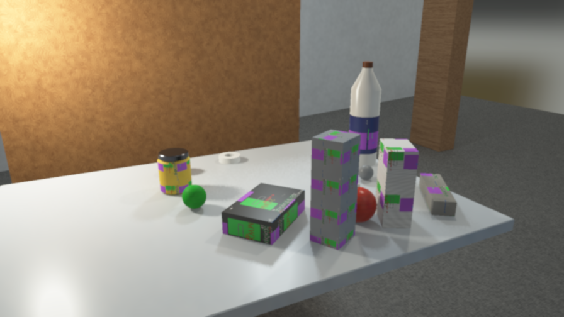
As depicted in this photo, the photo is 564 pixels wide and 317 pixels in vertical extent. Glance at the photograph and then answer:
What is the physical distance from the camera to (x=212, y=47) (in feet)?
5.019

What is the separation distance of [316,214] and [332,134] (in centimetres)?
15.9

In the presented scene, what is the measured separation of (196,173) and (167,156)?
0.630 ft

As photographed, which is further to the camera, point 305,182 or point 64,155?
point 64,155

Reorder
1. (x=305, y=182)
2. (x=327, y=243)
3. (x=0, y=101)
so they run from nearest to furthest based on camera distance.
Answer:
(x=327, y=243), (x=305, y=182), (x=0, y=101)

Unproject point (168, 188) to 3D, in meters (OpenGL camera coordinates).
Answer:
(-0.290, -0.076, -1.047)

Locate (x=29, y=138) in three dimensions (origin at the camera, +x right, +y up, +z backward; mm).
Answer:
(-825, 65, -1345)

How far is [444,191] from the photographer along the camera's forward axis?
0.985 m

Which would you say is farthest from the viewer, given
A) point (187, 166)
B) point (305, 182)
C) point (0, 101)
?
point (0, 101)

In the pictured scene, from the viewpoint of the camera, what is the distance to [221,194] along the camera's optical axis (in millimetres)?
1061

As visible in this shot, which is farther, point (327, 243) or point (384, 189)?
point (384, 189)

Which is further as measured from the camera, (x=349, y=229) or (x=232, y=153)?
(x=232, y=153)

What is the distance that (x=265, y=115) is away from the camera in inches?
67.25

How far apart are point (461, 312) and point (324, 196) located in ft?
3.663

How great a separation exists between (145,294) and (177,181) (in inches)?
16.04

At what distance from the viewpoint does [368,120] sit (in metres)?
1.213

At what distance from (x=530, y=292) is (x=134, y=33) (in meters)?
1.830

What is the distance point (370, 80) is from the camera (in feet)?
3.909

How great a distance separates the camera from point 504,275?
1.798 meters

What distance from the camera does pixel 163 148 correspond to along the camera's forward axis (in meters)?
1.553

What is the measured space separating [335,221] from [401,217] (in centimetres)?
17.7

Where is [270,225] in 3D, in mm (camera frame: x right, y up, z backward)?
(-22, -132, -807)

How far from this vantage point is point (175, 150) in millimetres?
1068
